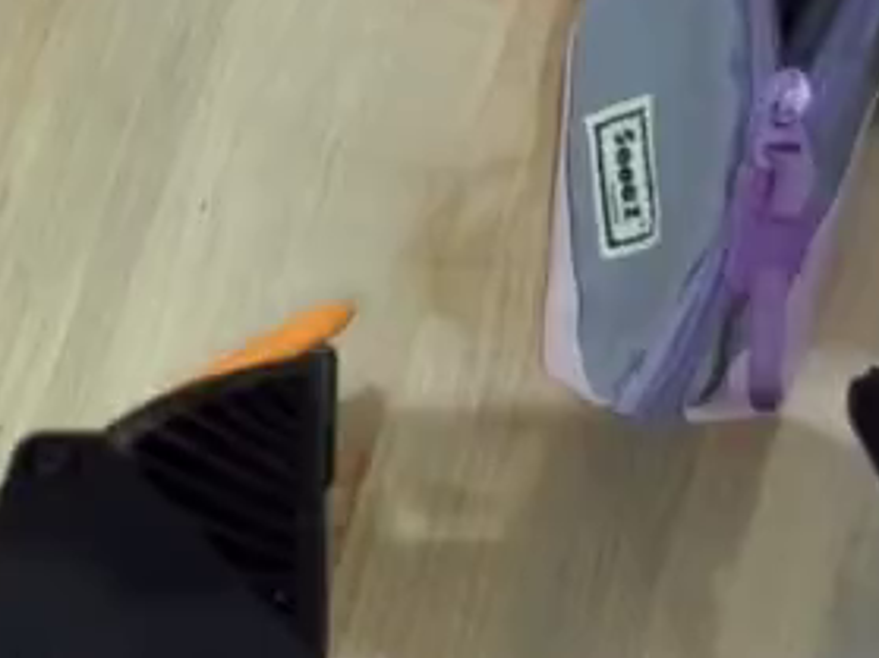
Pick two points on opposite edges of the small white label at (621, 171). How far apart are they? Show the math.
Physical size ≈ 3.8 cm
Edges: (617, 106), (627, 254)
Size in the image = √((627 - 617)² + (254 - 106)²) = 148 px
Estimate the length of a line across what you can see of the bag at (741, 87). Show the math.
Physical size ≈ 7.7 cm
Edges: (570, 59), (868, 109)
Size in the image = √((868 - 570)² + (109 - 59)²) = 302 px
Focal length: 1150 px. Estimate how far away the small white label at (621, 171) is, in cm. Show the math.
Distance from the camera = focal length × physical size / size in the image = 1150 × 3.8 / 148 = 29.5 cm
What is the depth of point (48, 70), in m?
0.386
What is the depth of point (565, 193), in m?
0.339
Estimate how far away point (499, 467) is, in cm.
34.4
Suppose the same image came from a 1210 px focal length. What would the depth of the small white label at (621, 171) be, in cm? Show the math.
Distance from the camera = focal length × physical size / size in the image = 1210 × 3.8 / 148 = 31.1 cm
